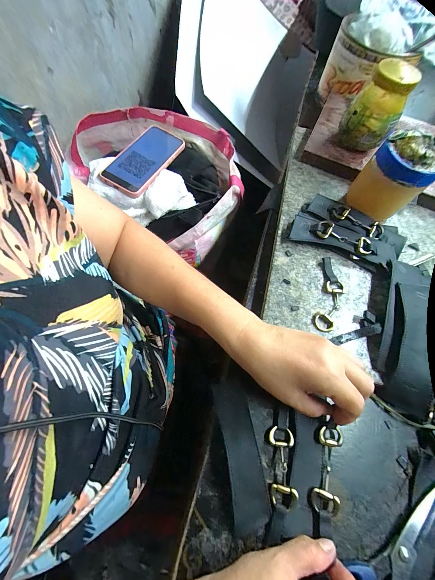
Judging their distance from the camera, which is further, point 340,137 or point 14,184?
point 340,137

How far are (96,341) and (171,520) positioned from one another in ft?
1.275

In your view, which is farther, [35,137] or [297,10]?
[297,10]

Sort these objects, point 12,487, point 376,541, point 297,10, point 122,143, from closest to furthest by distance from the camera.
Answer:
point 12,487 → point 376,541 → point 122,143 → point 297,10

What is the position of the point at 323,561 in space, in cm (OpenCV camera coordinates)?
(8.5, 21.8, 18.6)

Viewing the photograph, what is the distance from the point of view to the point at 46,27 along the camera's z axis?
1.406ft

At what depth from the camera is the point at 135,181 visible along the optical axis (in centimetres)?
40.5

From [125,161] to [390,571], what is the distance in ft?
2.018

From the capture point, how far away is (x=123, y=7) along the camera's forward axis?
1.925ft

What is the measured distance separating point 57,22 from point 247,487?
0.810 m

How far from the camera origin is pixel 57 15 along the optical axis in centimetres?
44.4

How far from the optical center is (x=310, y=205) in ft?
1.087

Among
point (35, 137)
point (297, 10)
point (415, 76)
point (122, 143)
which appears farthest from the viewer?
point (297, 10)

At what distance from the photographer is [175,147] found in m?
0.444

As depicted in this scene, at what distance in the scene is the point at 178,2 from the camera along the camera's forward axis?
2.452ft

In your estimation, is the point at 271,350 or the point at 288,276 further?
the point at 288,276

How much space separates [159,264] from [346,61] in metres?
0.480

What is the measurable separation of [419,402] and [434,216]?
11.07 inches

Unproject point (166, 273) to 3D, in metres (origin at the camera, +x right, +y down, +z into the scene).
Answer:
(-0.057, -0.019, 0.261)

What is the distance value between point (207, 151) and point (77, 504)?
1.916 feet

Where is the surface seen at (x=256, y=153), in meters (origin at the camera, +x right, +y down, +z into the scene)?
(0.129, -0.451, 0.765)

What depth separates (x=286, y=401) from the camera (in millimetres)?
216

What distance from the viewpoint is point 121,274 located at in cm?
28.4
